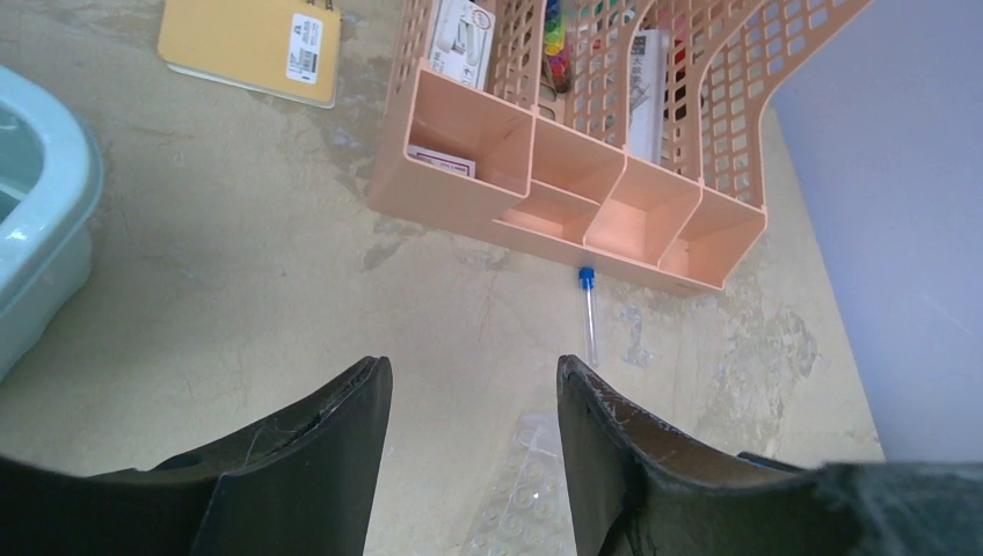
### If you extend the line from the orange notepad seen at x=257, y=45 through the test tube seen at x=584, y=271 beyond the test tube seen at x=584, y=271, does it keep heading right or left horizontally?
right

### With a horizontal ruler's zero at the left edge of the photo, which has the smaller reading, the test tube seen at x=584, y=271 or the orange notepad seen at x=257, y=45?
the orange notepad

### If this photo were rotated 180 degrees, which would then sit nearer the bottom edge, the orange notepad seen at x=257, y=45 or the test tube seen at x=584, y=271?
the orange notepad

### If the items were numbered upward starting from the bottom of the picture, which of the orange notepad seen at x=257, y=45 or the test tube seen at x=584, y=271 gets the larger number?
the orange notepad

